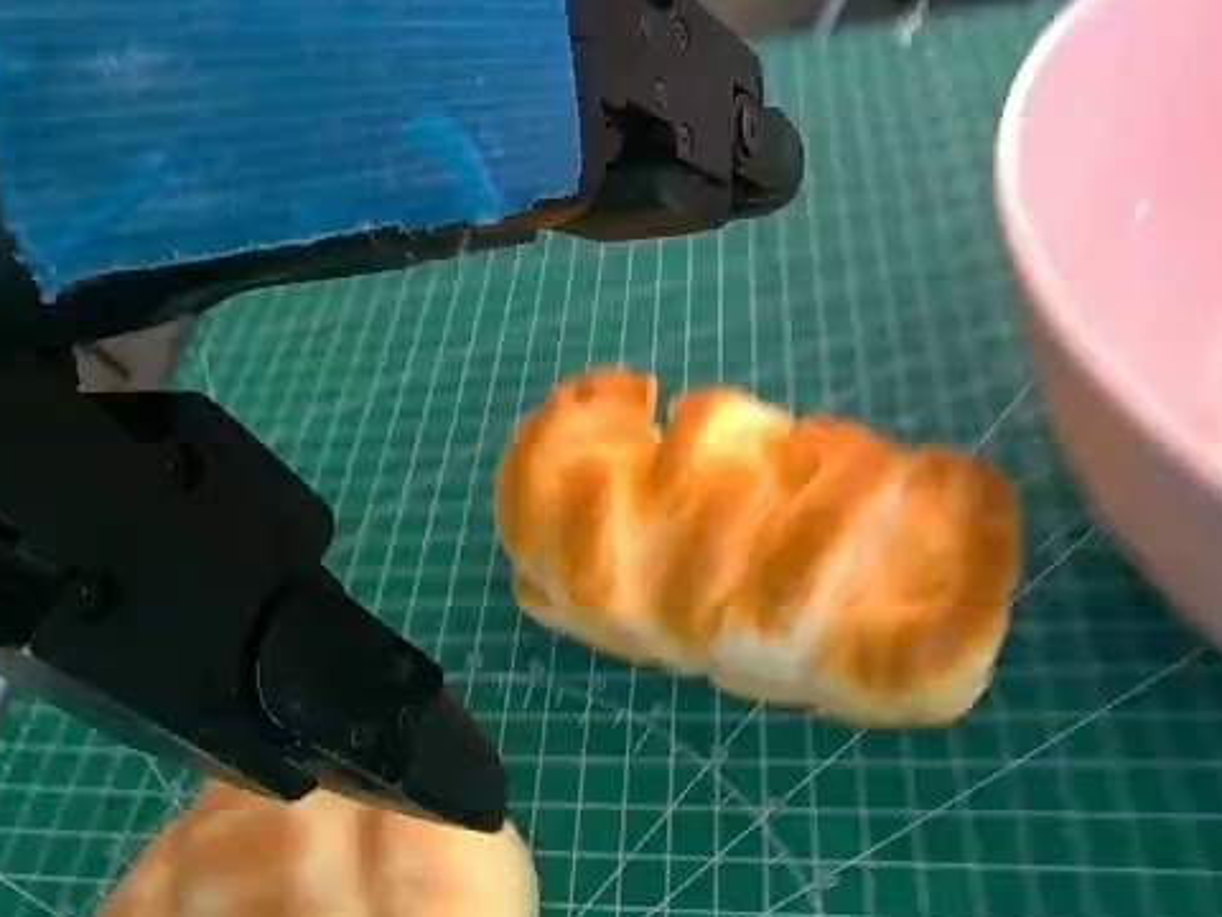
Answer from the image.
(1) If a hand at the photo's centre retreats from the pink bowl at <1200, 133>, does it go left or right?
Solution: Left.
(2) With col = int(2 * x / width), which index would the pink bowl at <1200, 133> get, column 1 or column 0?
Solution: Column 1.
